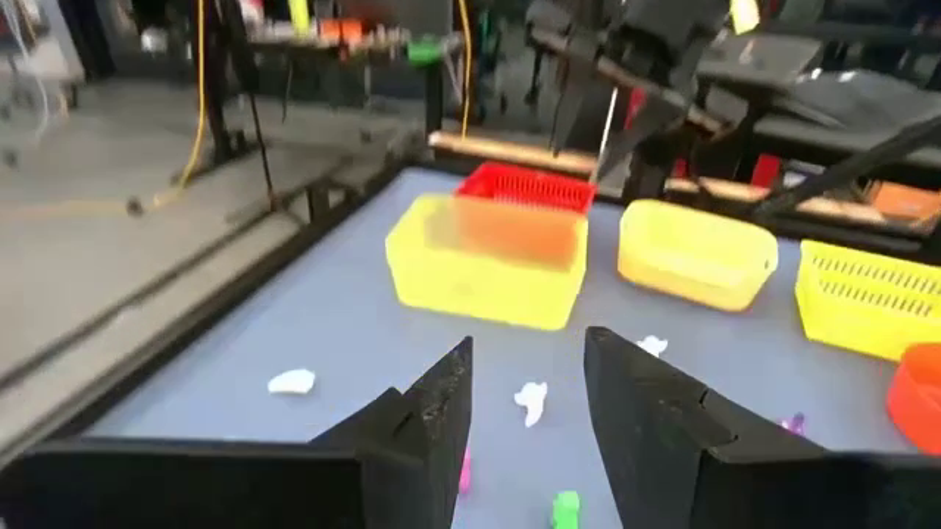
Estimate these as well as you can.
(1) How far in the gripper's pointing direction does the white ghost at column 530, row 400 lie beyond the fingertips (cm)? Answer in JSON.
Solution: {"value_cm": 21.7}
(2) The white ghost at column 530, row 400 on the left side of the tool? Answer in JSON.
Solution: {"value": false}
